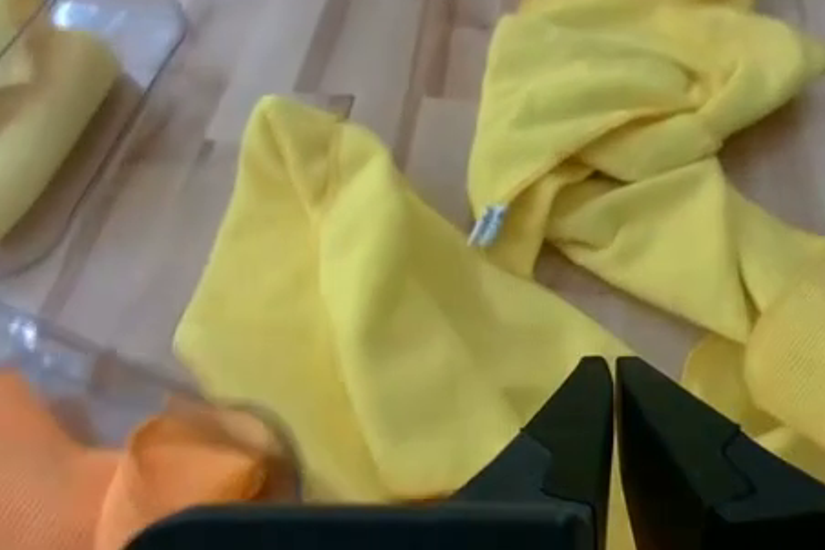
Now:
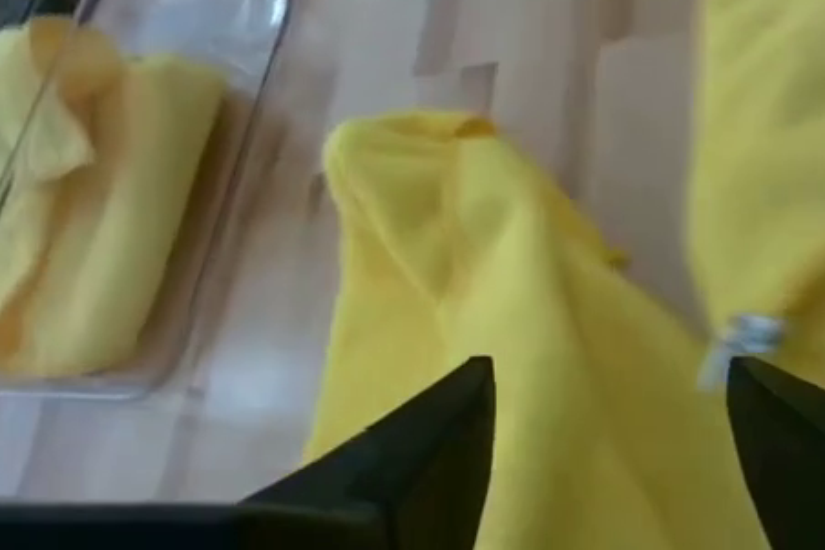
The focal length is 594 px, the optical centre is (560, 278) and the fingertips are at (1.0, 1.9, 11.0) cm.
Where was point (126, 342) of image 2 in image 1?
[1, 230]
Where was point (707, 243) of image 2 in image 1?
[479, 172]
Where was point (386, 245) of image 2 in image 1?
[289, 166]
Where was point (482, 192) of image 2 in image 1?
[355, 148]
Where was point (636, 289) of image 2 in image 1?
[433, 211]
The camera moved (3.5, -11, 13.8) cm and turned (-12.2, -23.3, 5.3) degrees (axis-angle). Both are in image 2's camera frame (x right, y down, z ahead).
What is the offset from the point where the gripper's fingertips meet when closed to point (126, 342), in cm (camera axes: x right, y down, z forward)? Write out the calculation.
In image 1: (1, 230)
Lens distortion: small
Corrected for the turn = (1, 230) rotated by (12.2, 23.3, -5.3) degrees = (329, 156)
Parallax in x = 329 - 126 = 203 px
Pixels from centre = 329 - 560 = -231 px
Depth = (focal length * move right - pixels from centre * move ahead) / parallax = (594 * 3.5 - (-231) * 13.8) / 203 = (2079 - (-3187.8)) / 203 = 5266.8 / 203 = 25.9 cm
Right of the camera: about -19.1 cm
Down from the camera: about 2.8 cm
From the fingertips = (right, down, depth) - fingertips = (-19.1, 2.8, 25.9) - (1.0, 1.9, 11.0) = (-20.1, 0.9, 14.9) cm
If I closed now, would that point be between the fingertips? no
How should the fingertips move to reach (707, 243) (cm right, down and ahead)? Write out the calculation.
In image 1: (479, 172)
Lens distortion: small
Corrected for the turn = (479, 172) rotated by (12.2, 23.3, -5.3) degrees = (711, 25)
Parallax in y = 25 - 243 = -218 px
Pixels from centre = 25 - 278 = -253 px
Depth = (focal length * move down - pixels from centre * move ahead) / parallax = (594 * (-11) - (-253) * 13.8) / (-218) = (-6534 - (-3491.4)) / (-218) = -3042.6 / (-218) = 14.0 cm
Right of the camera = (x - centre x) * depth / focal length = (707 - 560) * 14.0 / 594 = 3.5 cm
Down from the camera = (y - centre y) * depth / focal length = (243 - 278) * 14.0 / 594 = -0.8 cm
From the fingertips = (right, down, depth) - fingertips = (3.5, -0.8, 14.0) - (1.0, 1.9, 11.0) = (2.5, -2.7, 3.0) cm
If I closed now, would that point be between the fingertips? no
